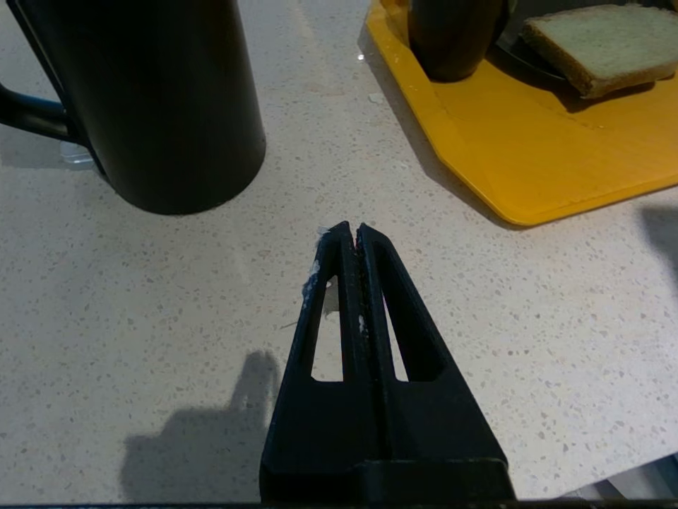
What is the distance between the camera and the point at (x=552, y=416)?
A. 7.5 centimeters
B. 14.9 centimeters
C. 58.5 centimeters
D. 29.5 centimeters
D
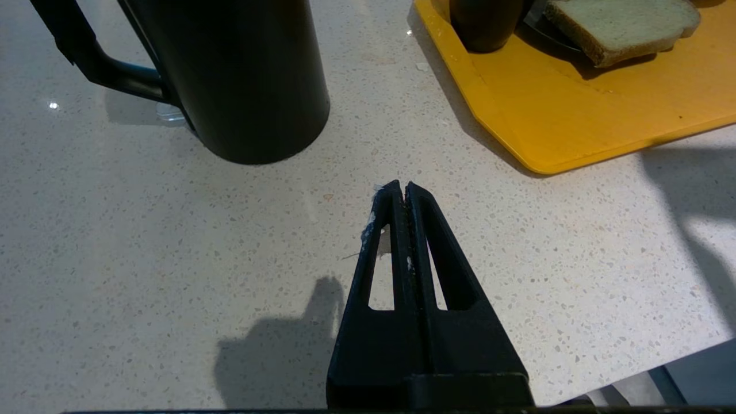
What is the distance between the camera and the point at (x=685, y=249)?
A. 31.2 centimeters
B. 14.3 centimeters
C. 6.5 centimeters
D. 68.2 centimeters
A
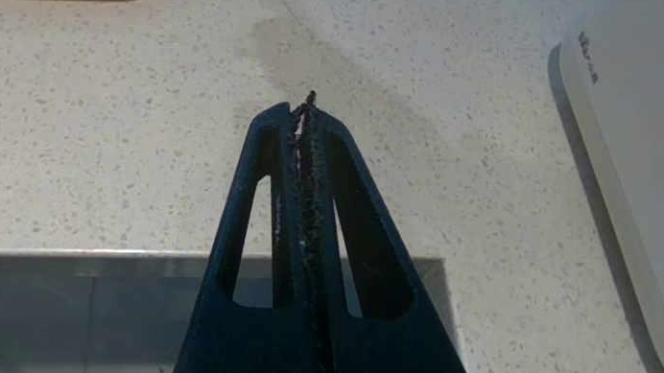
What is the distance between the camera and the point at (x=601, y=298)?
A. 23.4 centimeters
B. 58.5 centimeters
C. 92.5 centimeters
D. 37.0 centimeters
D
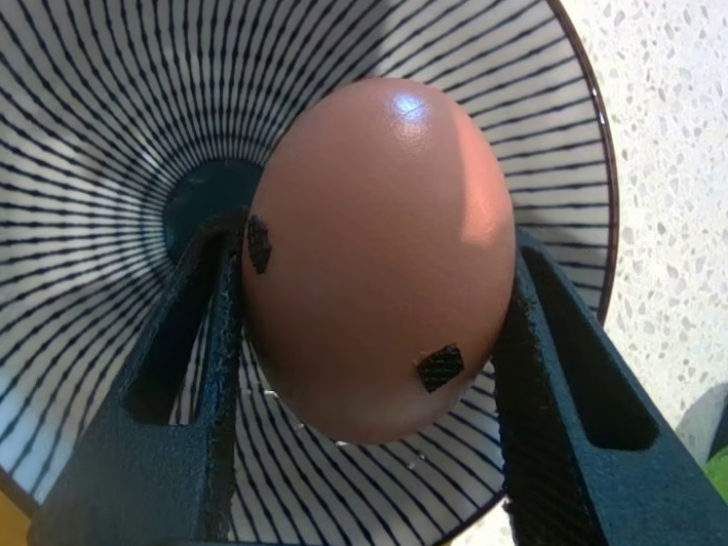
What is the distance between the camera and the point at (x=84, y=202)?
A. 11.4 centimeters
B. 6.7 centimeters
A
